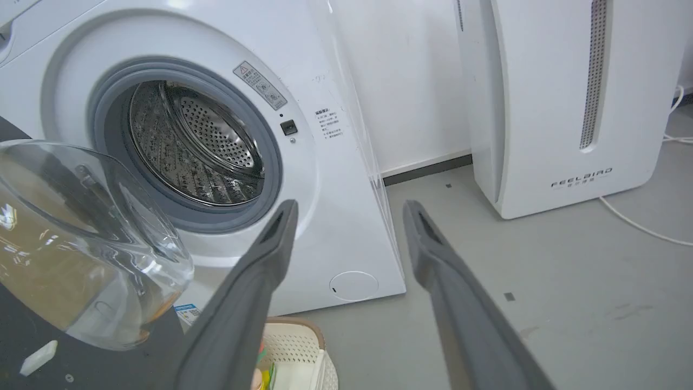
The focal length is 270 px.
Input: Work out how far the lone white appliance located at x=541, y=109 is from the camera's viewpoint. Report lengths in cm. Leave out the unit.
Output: 52.4
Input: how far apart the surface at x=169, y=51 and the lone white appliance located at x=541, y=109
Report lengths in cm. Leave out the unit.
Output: 66.0
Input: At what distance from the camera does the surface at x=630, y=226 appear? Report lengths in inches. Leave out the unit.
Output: 23.0
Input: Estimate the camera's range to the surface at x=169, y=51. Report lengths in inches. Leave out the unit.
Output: 14.5
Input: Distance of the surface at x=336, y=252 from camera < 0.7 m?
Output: Yes
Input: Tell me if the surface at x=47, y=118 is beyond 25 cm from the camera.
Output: Yes
